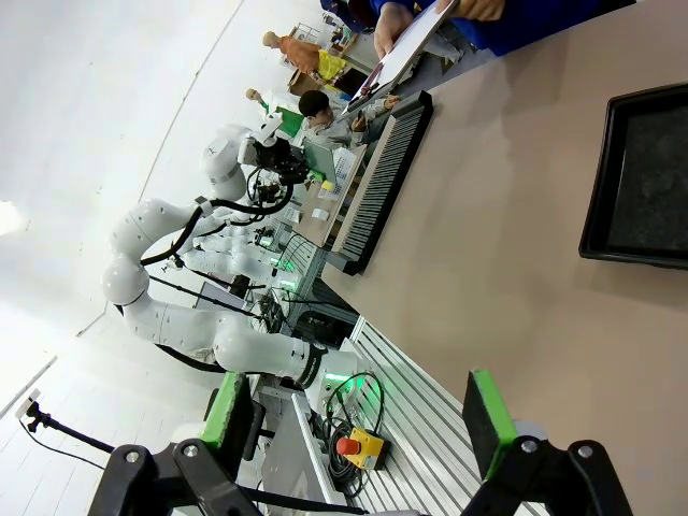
Find out if the spot at (376, 166) is farther than 2 feet from the camera
Answer: Yep.
Would the spot at (68, 386) be farther from the viewpoint than the spot at (149, 170)?
Answer: Nope.
please estimate depth for the spot at (172, 178)
Reply in plain English.
Answer: It's about 15.4 feet away.
The spot at (220, 112) vs the spot at (294, 361), which is nearer the lens? Reply in plain English.
Answer: Pretty sure it's the spot at (294, 361).
Less than 22 feet from the camera: is that where the spot at (289, 71) is?
Answer: Yep.
